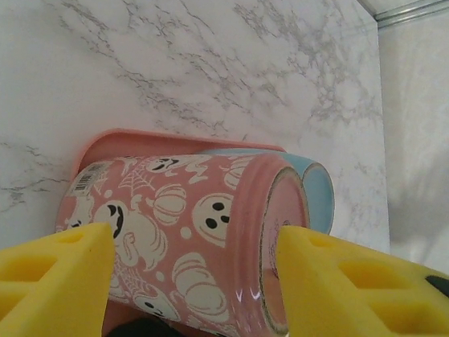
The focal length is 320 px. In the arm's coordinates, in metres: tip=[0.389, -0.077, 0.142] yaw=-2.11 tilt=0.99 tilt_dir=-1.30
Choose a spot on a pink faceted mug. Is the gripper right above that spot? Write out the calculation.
Pink faceted mug: pixel (195, 219)
Spot straight below the gripper: (39, 211)
Error right in the picture ≈ 0.021 m
Error up in the picture ≈ 0.003 m
Picture right, in the arm's axes = (cos(yaw), sin(yaw)) = (cos(-2.11), sin(-2.11)) = (-0.513, -0.858)
Picture up, in the arm's axes = (-sin(yaw), cos(yaw)) = (0.858, -0.513)
Move = error right × picture right + error up × picture up = 0.021 × (-0.513, -0.858) + 0.003 × (0.858, -0.513) = (-0.008, -0.020) m
New position = tip + move = (0.389, -0.077) + (-0.008, -0.020) = (0.381, -0.097) m
Length of the move = √((-0.008)² + (-0.020)²) = 0.022 m
Lined up (within 0.02 m)? 0.022 ≥ 0.02, so no
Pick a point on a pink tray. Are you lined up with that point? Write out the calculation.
Pink tray: pixel (115, 143)
Spot straight below the gripper: (39, 211)
Error right in the picture ≈ 0.045 m
Error up in the picture ≈ 0.046 m
Picture right, in the arm's axes = (cos(yaw), sin(yaw)) = (cos(-2.11), sin(-2.11)) = (-0.513, -0.858)
Picture up, in the arm's axes = (-sin(yaw), cos(yaw)) = (0.858, -0.513)
Move = error right × picture right + error up × picture up = 0.045 × (-0.513, -0.858) + 0.046 × (0.858, -0.513) = (0.016, -0.062) m
New position = tip + move = (0.389, -0.077) + (0.016, -0.062) = (0.405, -0.139) m
Length of the move = √(0.016² + (-0.062)²) = 0.064 m
Lined up (within 0.02 m)? 0.064 ≥ 0.02, so no
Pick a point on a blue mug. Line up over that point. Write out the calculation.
Blue mug: pixel (315, 176)
Spot straight below the gripper: (39, 211)
Error right in the picture ≈ 0.137 m
Error up in the picture ≈ 0.024 m
Picture right, in the arm's axes = (cos(yaw), sin(yaw)) = (cos(-2.11), sin(-2.11)) = (-0.513, -0.858)
Picture up, in the arm's axes = (-sin(yaw), cos(yaw)) = (0.858, -0.513)
Move = error right × picture right + error up × picture up = 0.137 × (-0.513, -0.858) + 0.024 × (0.858, -0.513) = (-0.050, -0.130) m
New position = tip + move = (0.389, -0.077) + (-0.050, -0.130) = (0.339, -0.207) m
Length of the move = √((-0.050)² + (-0.130)²) = 0.139 m
Lined up to begin with (within 0.02 m)? 0.139 ≥ 0.02, so no
